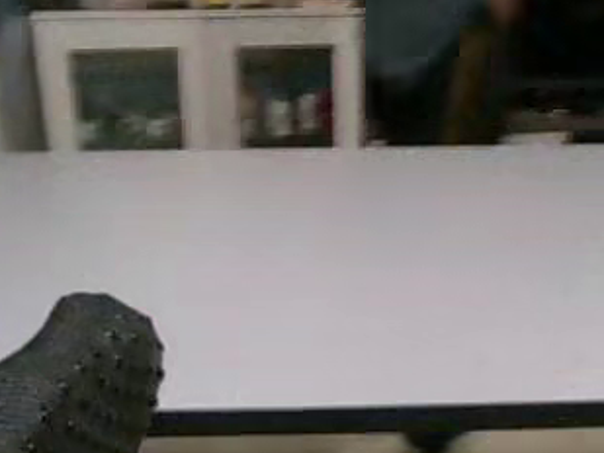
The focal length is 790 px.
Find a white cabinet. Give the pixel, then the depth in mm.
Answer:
[202, 71], 1415 mm

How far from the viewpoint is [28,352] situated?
8.3 cm

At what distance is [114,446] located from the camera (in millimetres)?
86

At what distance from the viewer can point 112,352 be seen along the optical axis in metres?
0.090

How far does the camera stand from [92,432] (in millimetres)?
81
